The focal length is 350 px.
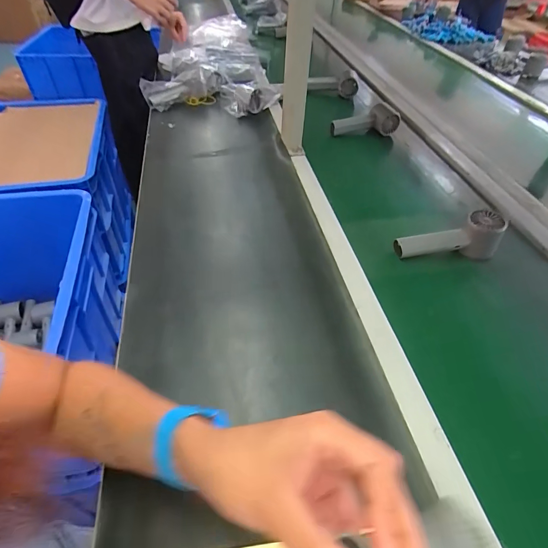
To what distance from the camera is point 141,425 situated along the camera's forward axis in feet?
0.855

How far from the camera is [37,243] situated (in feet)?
2.617

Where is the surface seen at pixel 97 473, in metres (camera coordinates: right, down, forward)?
(-0.340, 0.384, 0.680)

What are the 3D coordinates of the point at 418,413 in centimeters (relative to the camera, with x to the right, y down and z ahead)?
(15.3, 14.8, 37.6)

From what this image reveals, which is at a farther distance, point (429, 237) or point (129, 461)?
point (429, 237)

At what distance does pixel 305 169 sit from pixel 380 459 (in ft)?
2.046

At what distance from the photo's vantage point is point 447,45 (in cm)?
154.6

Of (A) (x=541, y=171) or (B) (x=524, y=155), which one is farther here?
(B) (x=524, y=155)

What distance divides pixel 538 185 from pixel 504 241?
2.081ft

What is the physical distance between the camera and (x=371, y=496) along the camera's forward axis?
0.570ft

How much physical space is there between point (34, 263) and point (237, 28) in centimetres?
114.1

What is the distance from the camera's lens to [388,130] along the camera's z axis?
2.808 feet

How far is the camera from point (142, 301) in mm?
494

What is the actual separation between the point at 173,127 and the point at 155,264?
44.2 centimetres

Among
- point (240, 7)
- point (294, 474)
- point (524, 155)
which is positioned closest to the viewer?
point (294, 474)

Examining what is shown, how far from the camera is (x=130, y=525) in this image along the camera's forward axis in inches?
14.06

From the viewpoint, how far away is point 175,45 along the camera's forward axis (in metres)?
1.194

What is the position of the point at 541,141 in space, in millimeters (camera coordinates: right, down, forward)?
(1273, -631, 1683)

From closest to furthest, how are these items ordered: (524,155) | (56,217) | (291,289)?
1. (291,289)
2. (56,217)
3. (524,155)

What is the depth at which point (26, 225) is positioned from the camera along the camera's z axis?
0.776m

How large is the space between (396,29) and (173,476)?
222.4 cm

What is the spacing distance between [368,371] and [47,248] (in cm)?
75.5

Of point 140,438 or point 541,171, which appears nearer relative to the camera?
point 140,438
